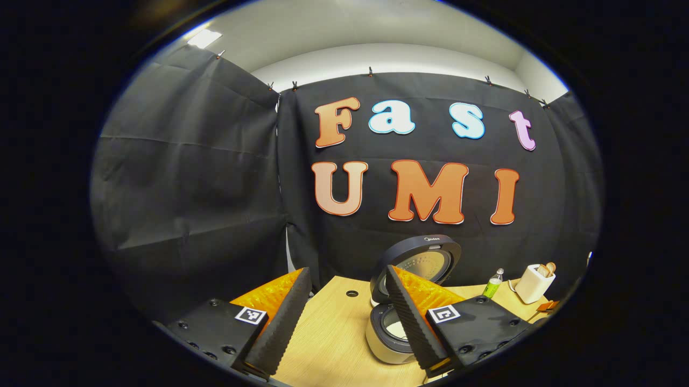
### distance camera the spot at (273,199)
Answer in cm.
103.8 cm or so.

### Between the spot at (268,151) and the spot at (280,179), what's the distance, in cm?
About 22.7 cm apart.

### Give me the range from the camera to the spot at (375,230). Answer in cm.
Close to 85.6 cm.

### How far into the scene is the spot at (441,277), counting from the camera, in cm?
It's 38.1 cm away.

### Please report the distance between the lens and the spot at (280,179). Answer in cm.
It's roughly 109.5 cm from the lens.

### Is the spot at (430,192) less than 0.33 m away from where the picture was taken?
No.

